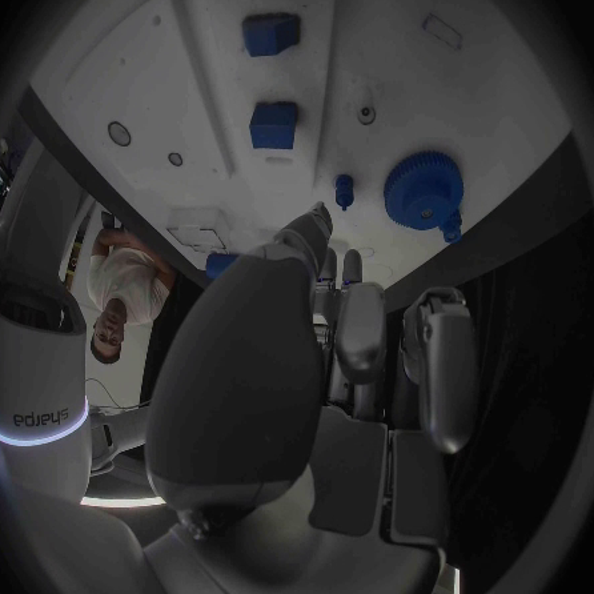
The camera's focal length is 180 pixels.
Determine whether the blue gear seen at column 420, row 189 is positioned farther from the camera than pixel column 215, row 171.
nope
